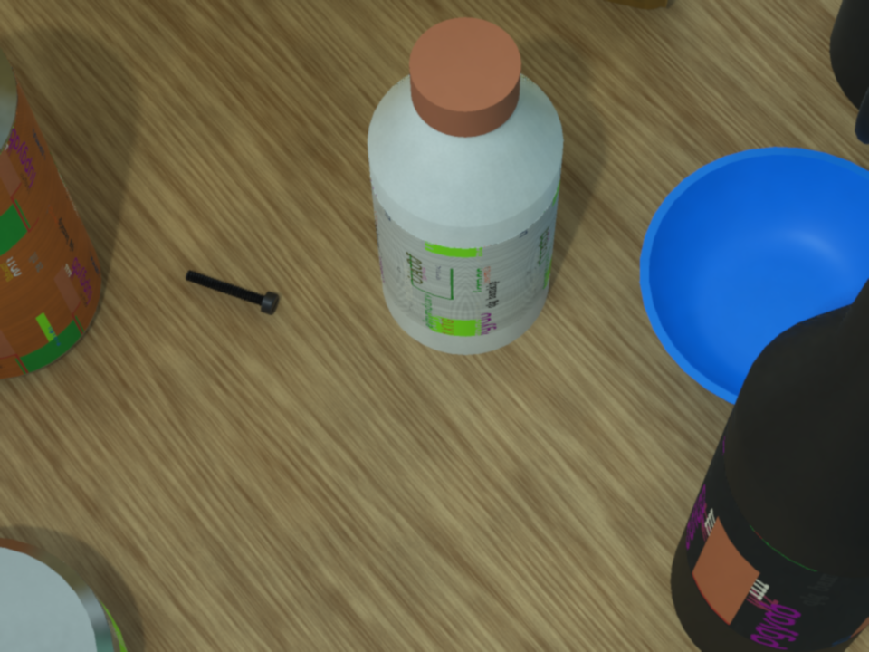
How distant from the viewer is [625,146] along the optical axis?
572 mm

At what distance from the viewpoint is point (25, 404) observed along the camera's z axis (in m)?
0.535

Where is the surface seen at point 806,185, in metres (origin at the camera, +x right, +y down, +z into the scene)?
(0.125, -0.047, 0.542)

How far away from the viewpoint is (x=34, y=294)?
1.634 ft

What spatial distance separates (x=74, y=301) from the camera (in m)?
0.523

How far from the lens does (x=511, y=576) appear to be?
0.508 m

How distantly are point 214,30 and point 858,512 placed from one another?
0.330m

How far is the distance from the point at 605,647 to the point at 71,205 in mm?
216

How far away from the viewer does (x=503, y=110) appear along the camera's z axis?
435 millimetres

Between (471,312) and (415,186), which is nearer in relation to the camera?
(415,186)

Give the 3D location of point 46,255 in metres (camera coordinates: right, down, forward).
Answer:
(-0.117, -0.021, 0.491)

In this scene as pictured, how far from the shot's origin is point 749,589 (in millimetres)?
424

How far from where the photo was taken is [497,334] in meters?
0.530

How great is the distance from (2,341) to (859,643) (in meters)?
0.282

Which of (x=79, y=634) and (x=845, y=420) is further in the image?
(x=79, y=634)

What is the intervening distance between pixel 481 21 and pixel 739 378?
158 millimetres

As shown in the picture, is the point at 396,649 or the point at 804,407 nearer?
the point at 804,407
